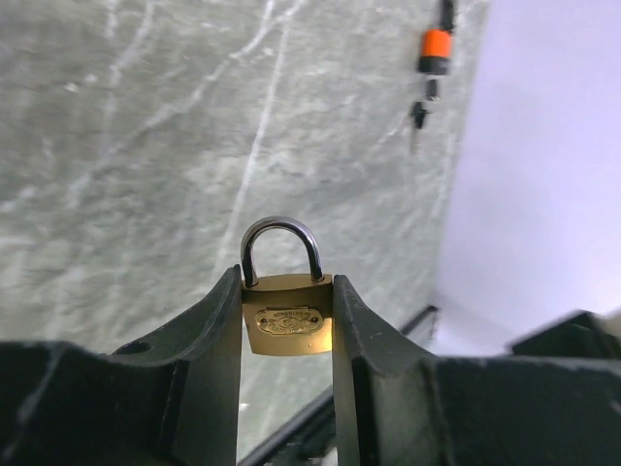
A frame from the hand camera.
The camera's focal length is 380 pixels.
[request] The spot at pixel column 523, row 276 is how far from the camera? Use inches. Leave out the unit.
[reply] 24.1
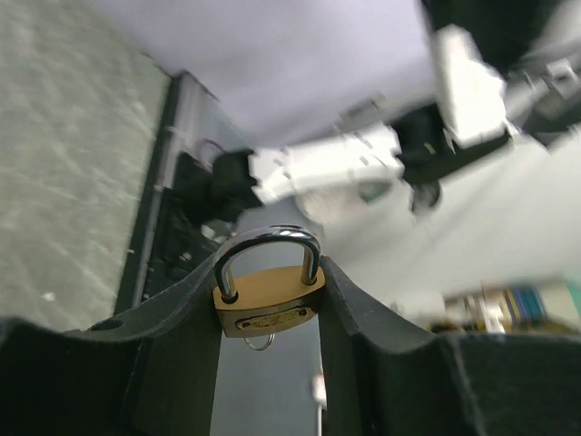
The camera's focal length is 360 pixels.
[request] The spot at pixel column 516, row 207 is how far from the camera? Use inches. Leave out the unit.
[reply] 49.6
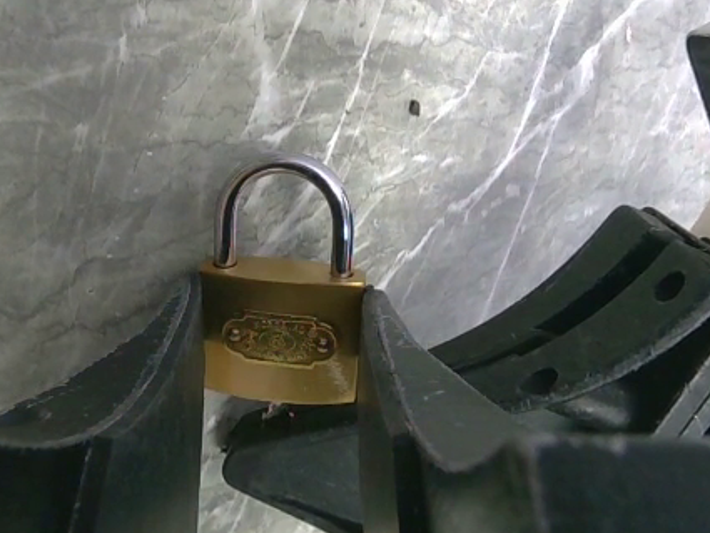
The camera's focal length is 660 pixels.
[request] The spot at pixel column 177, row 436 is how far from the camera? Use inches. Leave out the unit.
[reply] 3.3
